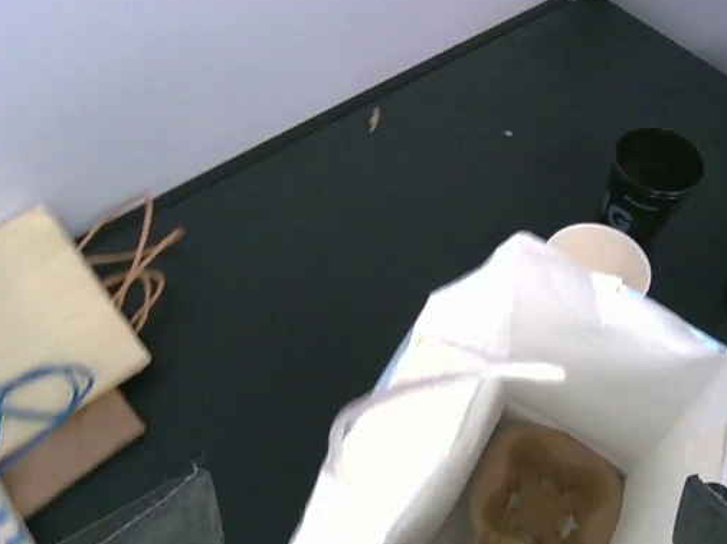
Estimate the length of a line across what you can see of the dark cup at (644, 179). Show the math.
Physical span ≈ 8.1 cm
Opposite edges: (614, 155), (677, 206)
Apparent span = √((677 - 614)² + (206 - 155)²) = 81 px
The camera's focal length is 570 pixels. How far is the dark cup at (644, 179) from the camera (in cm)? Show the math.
Distance from the camera = focal length · physical span / apparent span = 570 · 8.1 / 81 = 57.0 cm
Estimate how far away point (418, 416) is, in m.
0.277
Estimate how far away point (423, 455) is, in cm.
28.9
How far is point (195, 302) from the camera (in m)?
0.544
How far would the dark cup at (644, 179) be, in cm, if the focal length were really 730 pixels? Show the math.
Distance from the camera = focal length · physical span / apparent span = 730 · 8.1 / 81 = 73.0 cm
